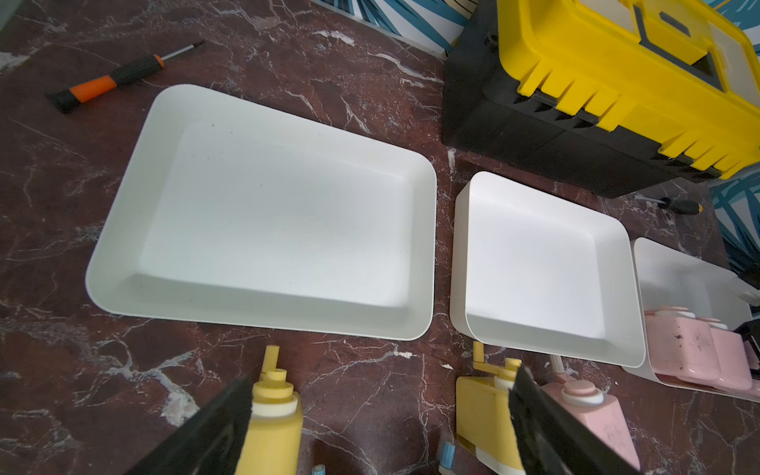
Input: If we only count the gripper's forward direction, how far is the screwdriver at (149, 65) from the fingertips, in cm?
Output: 24 cm
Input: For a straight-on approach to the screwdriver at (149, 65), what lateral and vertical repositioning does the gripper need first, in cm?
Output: left 23 cm / up 11 cm
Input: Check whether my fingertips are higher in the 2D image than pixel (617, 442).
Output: yes
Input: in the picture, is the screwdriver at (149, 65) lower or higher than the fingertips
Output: higher
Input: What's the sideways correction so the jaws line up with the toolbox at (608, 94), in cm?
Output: right 21 cm
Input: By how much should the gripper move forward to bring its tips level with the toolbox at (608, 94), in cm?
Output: 21 cm
